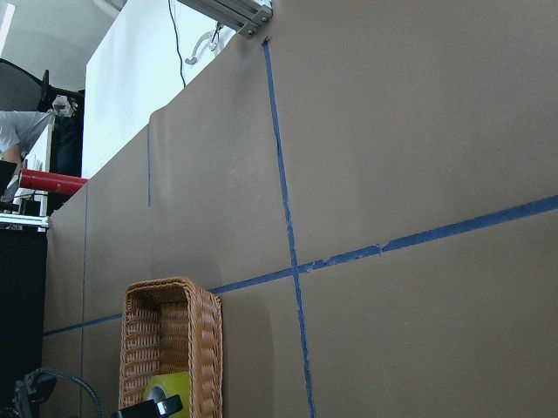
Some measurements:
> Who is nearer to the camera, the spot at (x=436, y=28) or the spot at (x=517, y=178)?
the spot at (x=517, y=178)
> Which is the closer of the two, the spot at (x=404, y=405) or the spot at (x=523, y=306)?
the spot at (x=523, y=306)
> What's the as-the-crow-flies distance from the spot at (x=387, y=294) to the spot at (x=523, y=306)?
12.2 centimeters
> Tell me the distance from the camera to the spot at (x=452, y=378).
34.7 centimeters
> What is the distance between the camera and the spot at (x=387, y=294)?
40.3 centimeters
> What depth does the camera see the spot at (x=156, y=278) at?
77.5 centimeters
